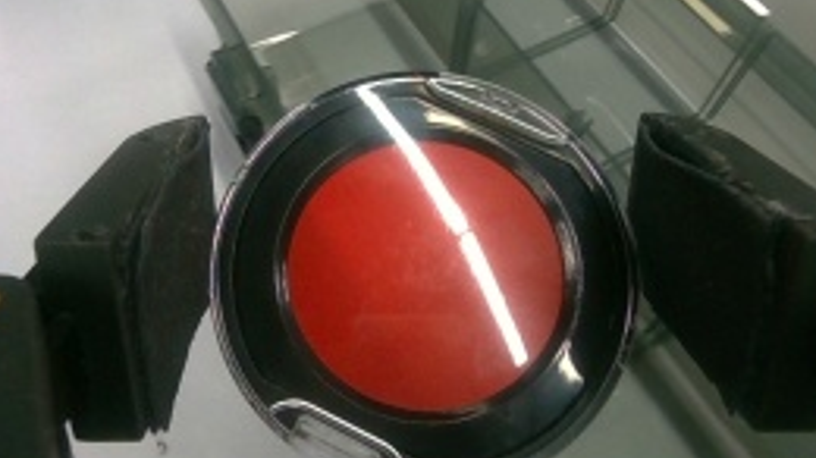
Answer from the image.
The estimated width of the round red-centred disc at (x=422, y=255) is 36 millimeters.
